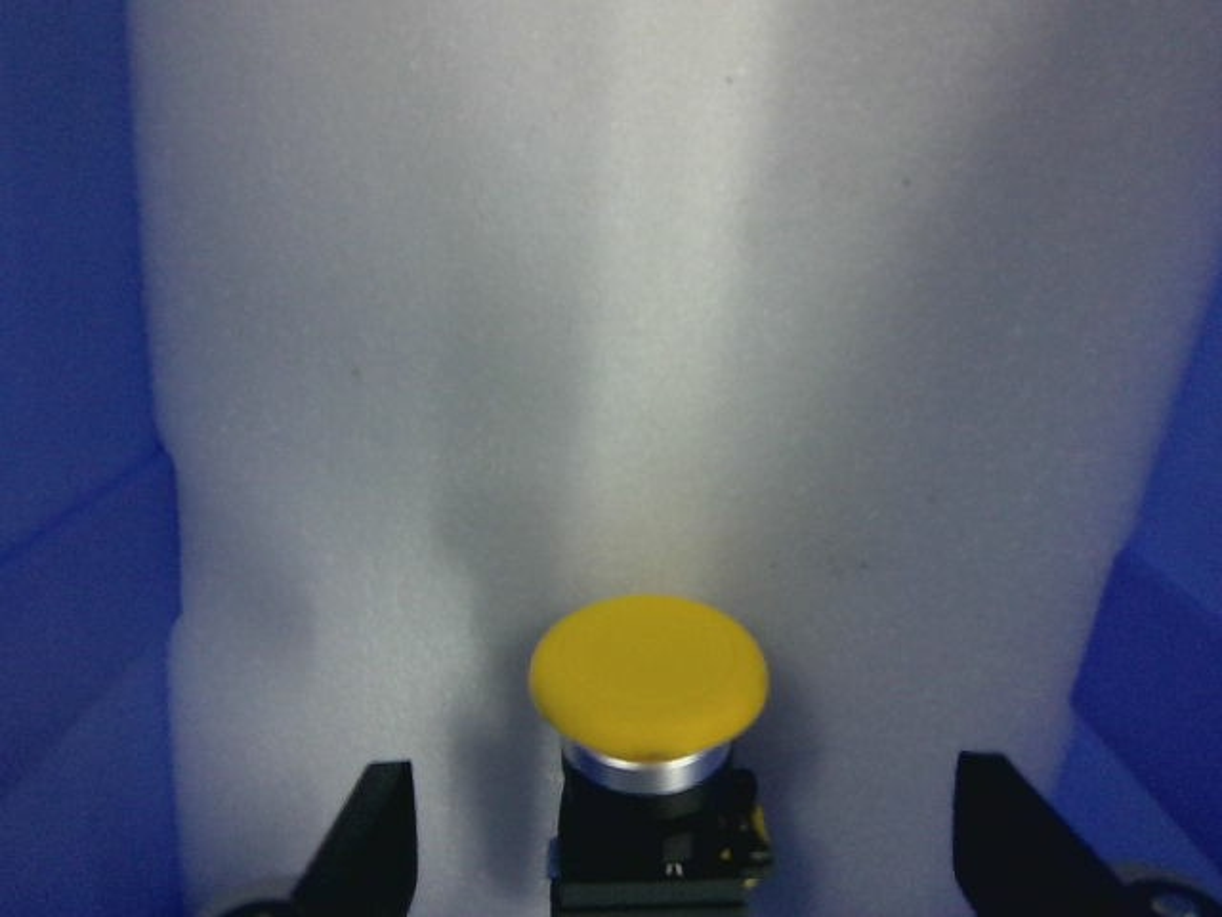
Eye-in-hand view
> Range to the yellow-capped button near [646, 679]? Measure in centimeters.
14.3 cm from the camera.
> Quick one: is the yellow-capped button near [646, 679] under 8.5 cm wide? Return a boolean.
true
